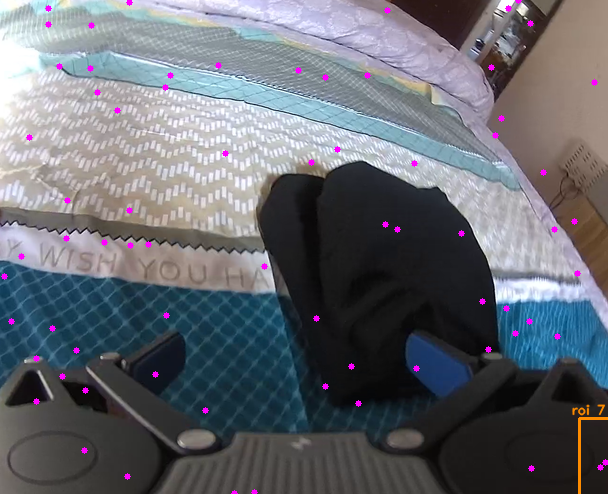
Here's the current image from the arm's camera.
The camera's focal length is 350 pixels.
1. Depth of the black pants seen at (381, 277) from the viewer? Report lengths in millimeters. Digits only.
246
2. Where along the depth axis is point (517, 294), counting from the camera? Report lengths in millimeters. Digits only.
444
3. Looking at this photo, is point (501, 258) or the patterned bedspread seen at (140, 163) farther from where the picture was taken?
point (501, 258)
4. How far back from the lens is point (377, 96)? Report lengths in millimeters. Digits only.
721
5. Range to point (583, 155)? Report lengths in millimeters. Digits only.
1403
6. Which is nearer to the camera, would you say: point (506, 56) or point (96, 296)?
point (96, 296)
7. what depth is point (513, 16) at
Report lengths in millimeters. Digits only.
2296
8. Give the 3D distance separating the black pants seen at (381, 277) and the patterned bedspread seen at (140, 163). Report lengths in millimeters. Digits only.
251
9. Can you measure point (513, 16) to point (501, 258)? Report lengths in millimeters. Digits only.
3234
